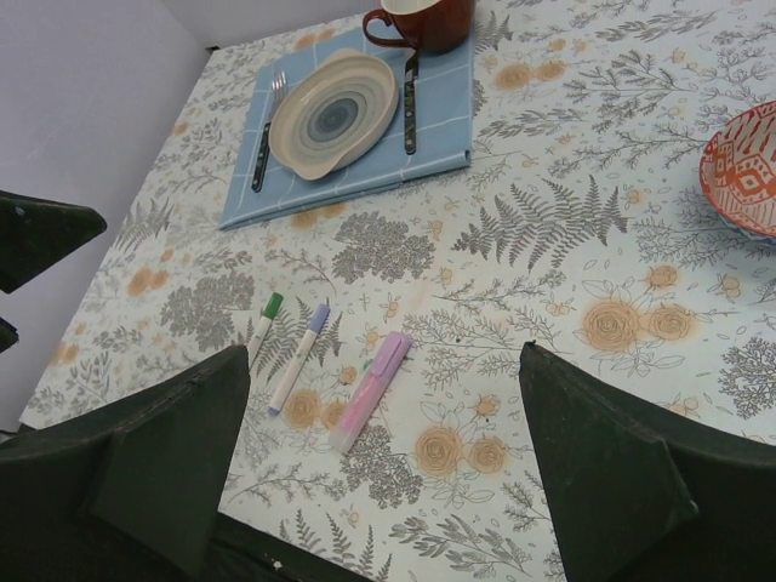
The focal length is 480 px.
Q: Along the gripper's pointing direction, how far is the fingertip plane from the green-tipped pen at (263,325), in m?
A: 0.231
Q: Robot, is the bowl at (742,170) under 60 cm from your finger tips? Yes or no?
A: yes
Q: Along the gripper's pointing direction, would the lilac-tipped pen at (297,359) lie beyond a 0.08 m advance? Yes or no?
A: yes
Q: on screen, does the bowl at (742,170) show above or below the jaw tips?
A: above
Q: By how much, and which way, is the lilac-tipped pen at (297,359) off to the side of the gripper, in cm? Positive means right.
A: -9.1
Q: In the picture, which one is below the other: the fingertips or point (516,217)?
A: the fingertips
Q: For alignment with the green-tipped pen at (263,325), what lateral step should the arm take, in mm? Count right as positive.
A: -137
